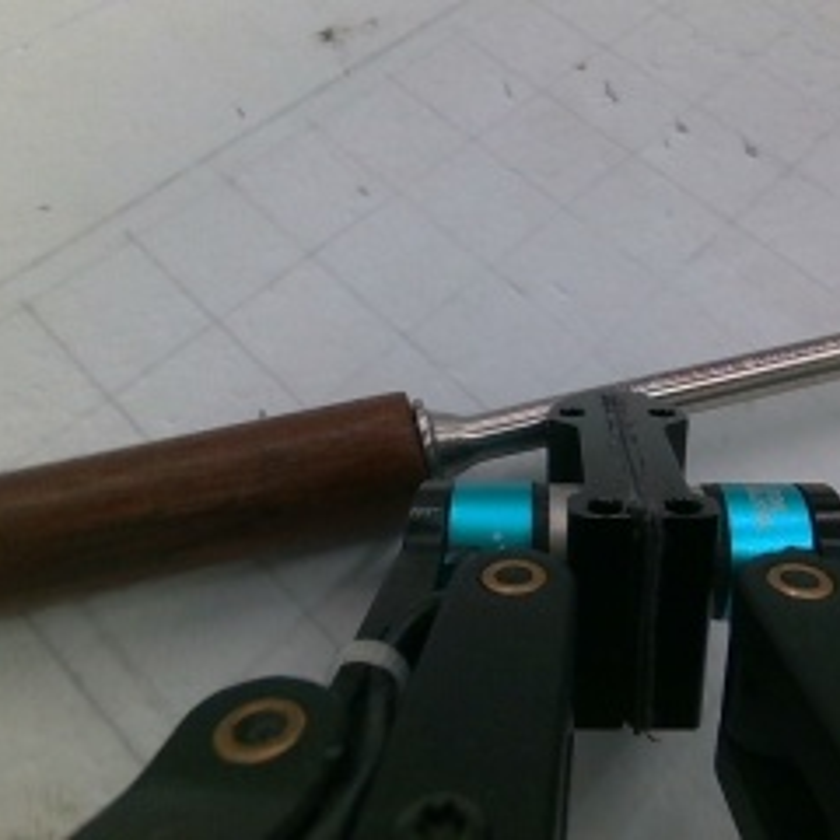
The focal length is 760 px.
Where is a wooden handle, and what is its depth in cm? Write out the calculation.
Position in the image: (302, 481)
Endpoints: (90, 459), (116, 583)
Span in pixels = sqrt((116 - 90)^2 + (583 - 459)^2) = 127 px
Actual span ≈ 1.7 cm
Depth = focal length * actual span / span in pixels = 760 * 1.7 / 127 = 10.2 cm
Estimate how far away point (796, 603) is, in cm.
6.3
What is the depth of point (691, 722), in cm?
7.7
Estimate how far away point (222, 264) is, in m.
0.13
